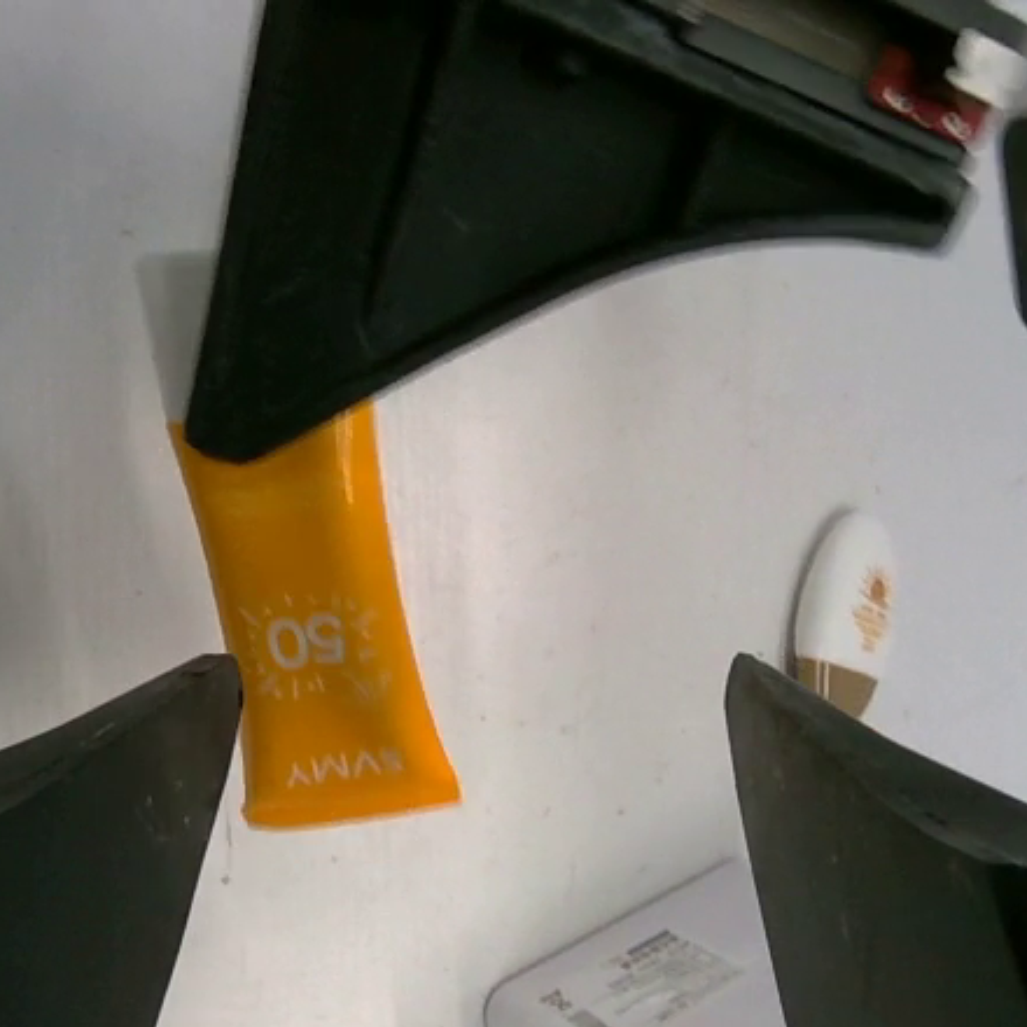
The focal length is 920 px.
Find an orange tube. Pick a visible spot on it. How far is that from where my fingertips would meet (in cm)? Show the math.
Where the fingertips would meet: pixel (480, 675), depth ≈ 14.9 cm
Orange tube: pixel (339, 729), depth ≈ 17.7 cm
Forward = object depth - fingertip depth = 17.7 - 14.9 = 2.8 cm
Right of the fingertips ≈ -2.8 cm
Down from the fingertips ≈ 1.4 cm
Total distance = √(forward² + right² + down²) = √(2.8² + (-2.8)² + 1.4²) = 4.2 cm
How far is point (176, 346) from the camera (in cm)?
14.6
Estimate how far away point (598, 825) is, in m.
0.359
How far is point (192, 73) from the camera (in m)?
0.245
